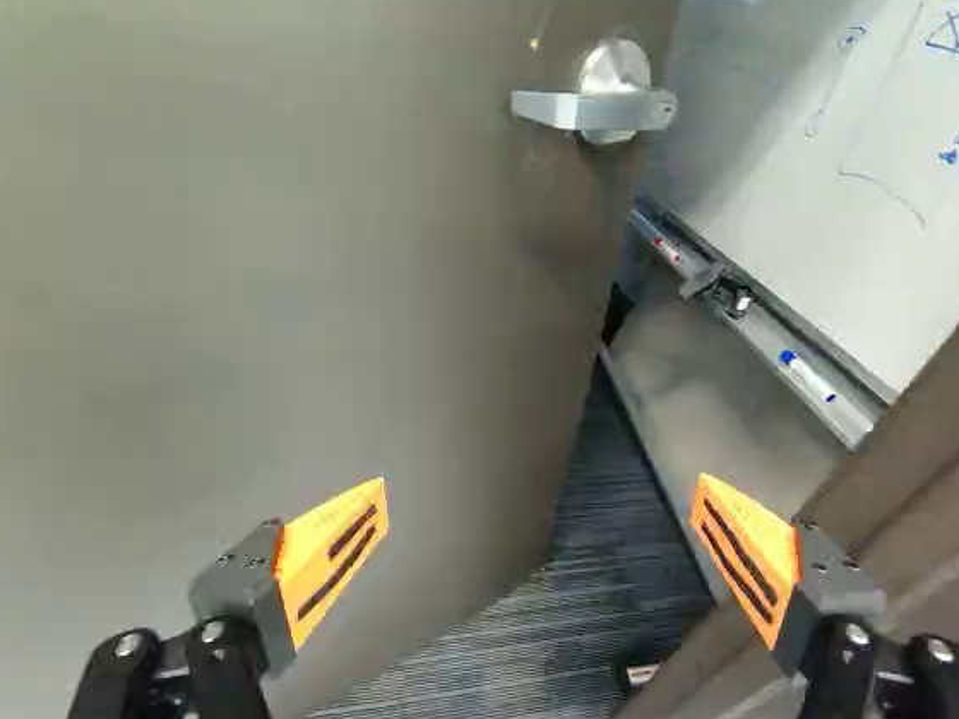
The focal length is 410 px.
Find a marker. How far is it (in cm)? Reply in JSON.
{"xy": [809, 377], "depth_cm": 65.0}
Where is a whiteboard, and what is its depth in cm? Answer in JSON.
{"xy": [865, 146], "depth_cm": 58.0}
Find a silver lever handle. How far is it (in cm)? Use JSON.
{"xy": [613, 103], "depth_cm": 32.4}
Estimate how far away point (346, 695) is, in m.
0.803
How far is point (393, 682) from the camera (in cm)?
83.2
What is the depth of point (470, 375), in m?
0.493
